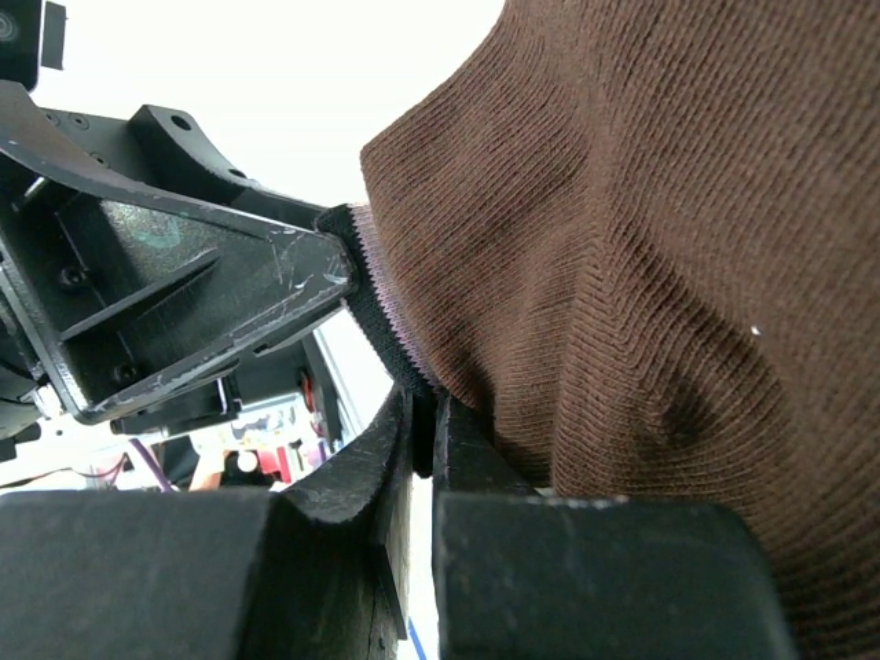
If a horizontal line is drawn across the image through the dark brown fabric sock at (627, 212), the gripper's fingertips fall below it.
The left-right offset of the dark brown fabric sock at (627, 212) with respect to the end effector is 1.1 inches right.
